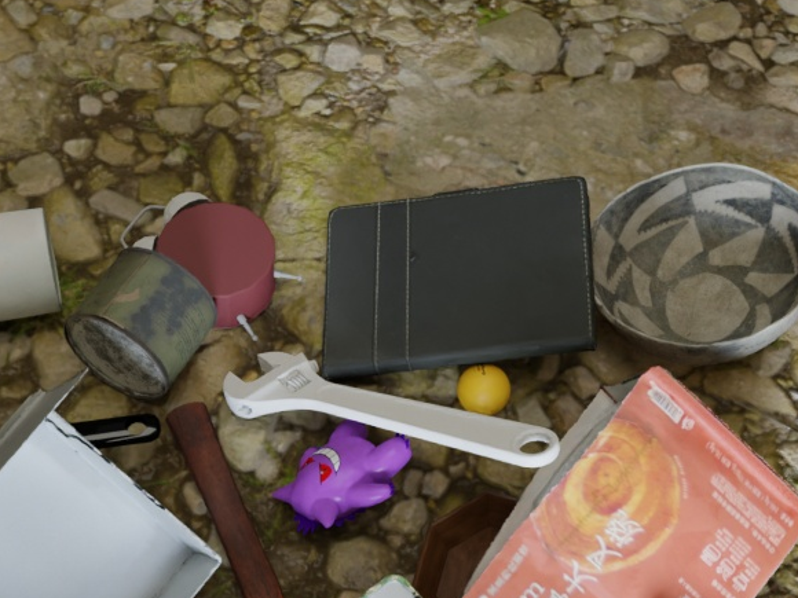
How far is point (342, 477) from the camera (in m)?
0.876
